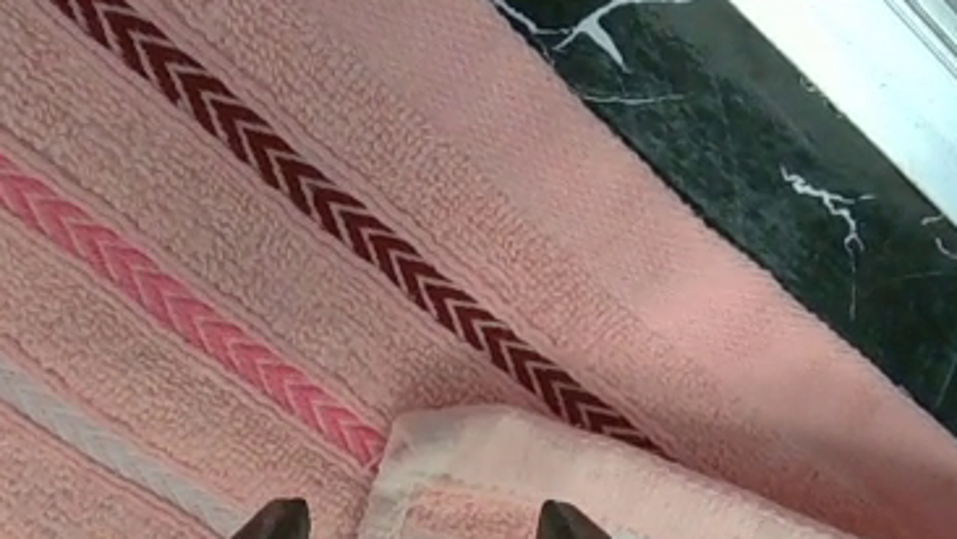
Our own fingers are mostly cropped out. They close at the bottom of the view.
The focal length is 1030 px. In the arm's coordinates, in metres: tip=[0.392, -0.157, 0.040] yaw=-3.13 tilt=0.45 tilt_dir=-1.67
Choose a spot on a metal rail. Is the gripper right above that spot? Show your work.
Metal rail: at (947, 45)
Spot straight below the gripper: (412, 450)
Gap right in the picture ≈ 0.082 m
Gap up in the picture ≈ 0.063 m
Picture right, in the arm's axes = (cos(yaw), sin(yaw)) = (cos(-3.13), sin(-3.13)) = (-1.000, -0.012)
Picture up, in the arm's axes = (-sin(yaw), cos(yaw)) = (0.012, -1.000)
Move = gap right × picture right + gap up × picture up = 0.082 × (-1.000, -0.012) + 0.063 × (0.012, -1.000) = (-0.081, -0.064) m
Target = tip + move = (0.392, -0.157) + (-0.081, -0.064) = (0.311, -0.221) m
Length of the move = √((-0.081)² + (-0.064)²) = 0.103 m
Lined up (within 0.02 m)? 0.103 ≥ 0.02, so no
